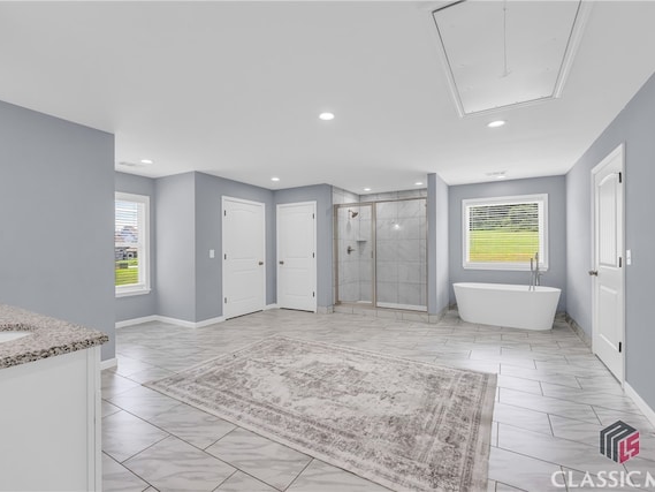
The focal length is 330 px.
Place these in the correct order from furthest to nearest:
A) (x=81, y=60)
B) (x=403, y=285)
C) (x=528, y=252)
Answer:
(x=403, y=285) > (x=528, y=252) > (x=81, y=60)

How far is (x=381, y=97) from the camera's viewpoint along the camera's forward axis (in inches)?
104

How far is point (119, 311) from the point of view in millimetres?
5105

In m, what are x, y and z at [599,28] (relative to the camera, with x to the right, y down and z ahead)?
(1.48, -1.18, 1.82)

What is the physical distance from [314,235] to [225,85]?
4021mm

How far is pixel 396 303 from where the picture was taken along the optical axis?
22.9 feet

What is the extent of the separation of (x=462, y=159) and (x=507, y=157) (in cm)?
55

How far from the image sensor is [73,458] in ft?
3.69

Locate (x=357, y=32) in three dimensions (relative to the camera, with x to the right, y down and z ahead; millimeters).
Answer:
(167, -1187, 1858)

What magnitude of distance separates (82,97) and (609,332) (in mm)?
5143

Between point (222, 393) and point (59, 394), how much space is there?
1.80 meters

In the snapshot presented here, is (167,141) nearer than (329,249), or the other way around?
(167,141)

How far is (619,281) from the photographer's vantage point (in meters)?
2.95

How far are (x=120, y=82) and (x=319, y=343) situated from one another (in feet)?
10.9

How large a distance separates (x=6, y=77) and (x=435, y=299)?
211 inches

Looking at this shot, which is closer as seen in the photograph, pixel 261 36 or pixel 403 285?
pixel 261 36

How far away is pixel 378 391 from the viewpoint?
2799 millimetres

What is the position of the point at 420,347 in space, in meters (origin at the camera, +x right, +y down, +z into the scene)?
(1.13, 1.23, 4.06)

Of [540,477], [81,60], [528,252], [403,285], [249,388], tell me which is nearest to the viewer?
[540,477]

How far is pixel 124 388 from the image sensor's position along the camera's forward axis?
2.88 m

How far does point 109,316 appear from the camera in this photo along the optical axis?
3.40m

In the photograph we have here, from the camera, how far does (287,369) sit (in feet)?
10.9

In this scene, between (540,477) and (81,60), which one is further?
(81,60)
